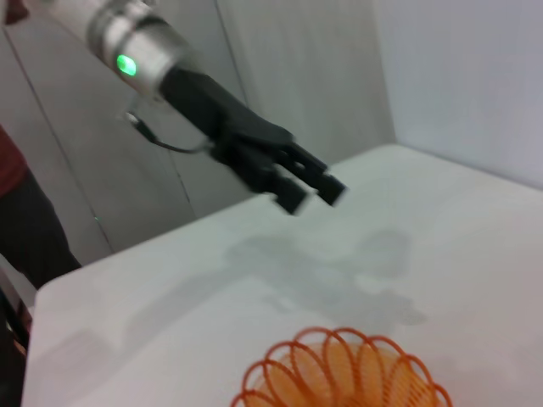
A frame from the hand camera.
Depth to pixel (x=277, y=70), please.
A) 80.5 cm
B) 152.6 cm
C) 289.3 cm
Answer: B)
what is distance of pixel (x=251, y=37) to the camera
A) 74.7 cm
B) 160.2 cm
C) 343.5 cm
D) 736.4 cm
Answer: B)
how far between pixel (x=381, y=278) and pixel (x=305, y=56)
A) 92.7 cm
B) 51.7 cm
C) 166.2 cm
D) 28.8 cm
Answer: A)
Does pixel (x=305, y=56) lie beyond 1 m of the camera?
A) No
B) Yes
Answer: B)
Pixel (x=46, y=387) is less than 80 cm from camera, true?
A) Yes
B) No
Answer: A)
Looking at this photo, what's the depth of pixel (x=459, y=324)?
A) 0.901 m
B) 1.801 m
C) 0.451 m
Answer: C)
